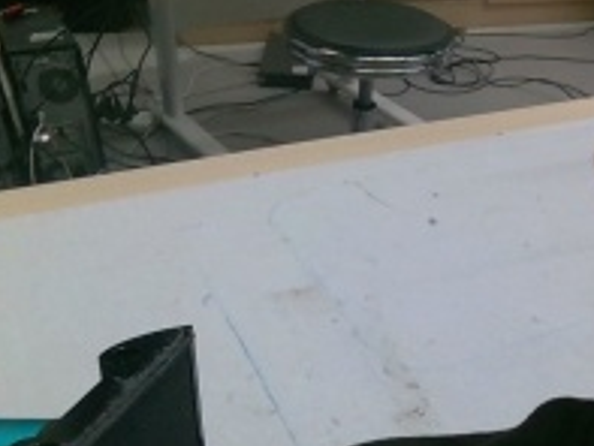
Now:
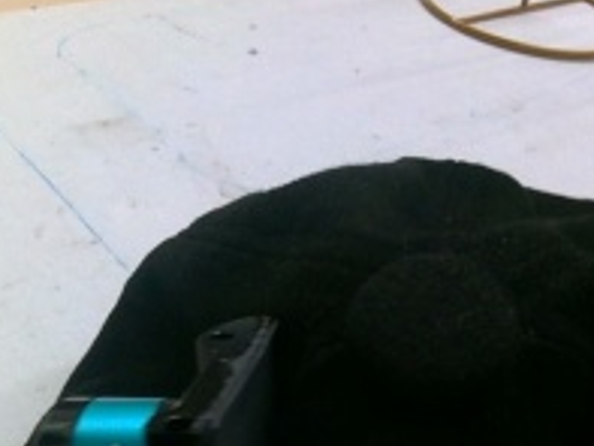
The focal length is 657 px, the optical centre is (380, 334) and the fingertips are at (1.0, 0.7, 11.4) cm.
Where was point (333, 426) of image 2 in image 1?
out of view
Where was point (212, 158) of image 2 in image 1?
[382, 333]
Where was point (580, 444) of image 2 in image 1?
out of view
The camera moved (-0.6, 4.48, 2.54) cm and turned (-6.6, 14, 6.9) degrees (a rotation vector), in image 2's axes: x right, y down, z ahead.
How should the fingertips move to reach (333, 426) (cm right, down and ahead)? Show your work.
Match in image 1: out of view, so can't triangulate
Estimated depth ≈ 9.7 cm
Right of the camera = (x − centre x) × depth / focal length = (333 − 380) × 9.7 / 657 = -0.7 cm
Down from the camera = (y − centre y) × depth / focal length = (426 − 334) × 9.7 / 657 = 1.4 cm
From the fingertips = (right, down, depth) − fingertips = (-0.7, 1.4, 9.7) − (1.0, 0.7, 11.4) = (-1.7, 0.7, -1.7) cm
Between the fingers? yes
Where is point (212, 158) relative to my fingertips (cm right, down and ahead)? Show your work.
Match in image 1: (382, 333)
Lens distortion: small
With the camera's turn undone = (382, 333) rotated by (6.6, -14, -6.9) degrees = (213, 265)
Disparity in y = 265 − 158 = 107 px
Pixels from centre = 265 − 334 = -69 px
Depth = (focal length × move down − pixels from centre × move ahead) / disparity = (657 × 4.48 − (-69) × 2.54) / 107 = (2943.36 − (-175.26)) / 107 = 3118.62 / 107 = 29.1 cm
Right of the camera = (x − centre x) × depth / focal length = (212 − 380) × 29.1 / 657 = -7.4 cm
Down from the camera = (y − centre y) × depth / focal length = (158 − 334) × 29.1 / 657 = -7.8 cm
From the fingertips = (right, down, depth) − fingertips = (-7.4, -7.8, 29.1) − (1.0, 0.7, 11.4) = (-8.4, -8.5, 17.7) cm
Between the fingers? no
